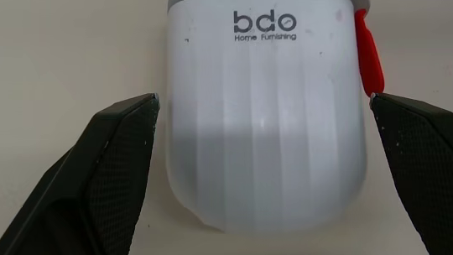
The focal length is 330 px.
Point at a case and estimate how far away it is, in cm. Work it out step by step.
Location: (264, 129)
Endpoints: (166, 99), (361, 99)
Size in pixels = 361 - 166 = 195 px
Physical size ~ 6.0 cm
Distance from the camera = focal length * physical size / size in pixels = 330 * 6.0 / 195 = 10.2 cm
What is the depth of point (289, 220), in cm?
9.0
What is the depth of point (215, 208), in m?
0.093
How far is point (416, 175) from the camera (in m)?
0.079
